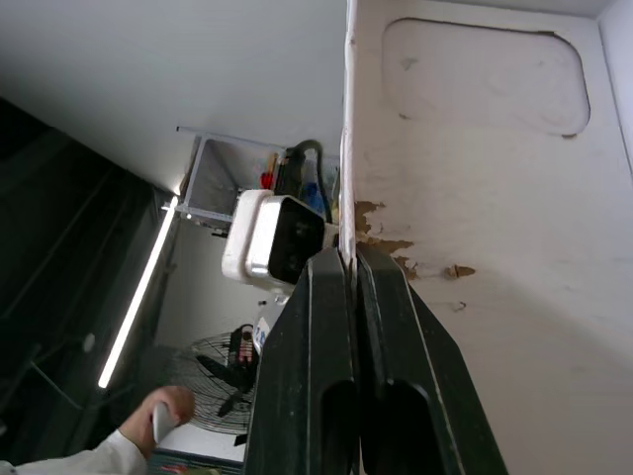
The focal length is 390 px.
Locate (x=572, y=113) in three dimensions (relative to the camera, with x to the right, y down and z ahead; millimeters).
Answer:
(103, -48, 154)

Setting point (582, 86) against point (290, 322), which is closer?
point (290, 322)

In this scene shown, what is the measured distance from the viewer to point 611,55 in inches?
6.32

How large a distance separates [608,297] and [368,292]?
10.2 cm

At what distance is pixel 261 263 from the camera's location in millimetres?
158

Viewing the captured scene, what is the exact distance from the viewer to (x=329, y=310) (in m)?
0.068

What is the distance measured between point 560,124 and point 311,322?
0.466ft

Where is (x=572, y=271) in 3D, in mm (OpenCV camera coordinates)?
(87, 12, 129)

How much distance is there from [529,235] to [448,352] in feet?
0.292

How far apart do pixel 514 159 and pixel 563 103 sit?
0.123ft

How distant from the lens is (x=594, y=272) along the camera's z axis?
0.130 m

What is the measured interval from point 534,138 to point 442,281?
0.071 m

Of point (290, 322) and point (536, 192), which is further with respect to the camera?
point (536, 192)

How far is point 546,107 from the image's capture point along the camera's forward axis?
0.154m

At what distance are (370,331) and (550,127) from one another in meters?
0.132

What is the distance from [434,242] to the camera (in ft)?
0.430

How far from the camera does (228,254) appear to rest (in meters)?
0.163

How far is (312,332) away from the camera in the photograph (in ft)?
0.210

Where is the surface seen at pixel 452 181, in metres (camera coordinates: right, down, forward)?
(0.050, -0.019, 0.139)

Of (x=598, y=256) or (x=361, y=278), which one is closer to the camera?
(x=361, y=278)

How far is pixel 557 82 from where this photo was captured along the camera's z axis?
0.520ft
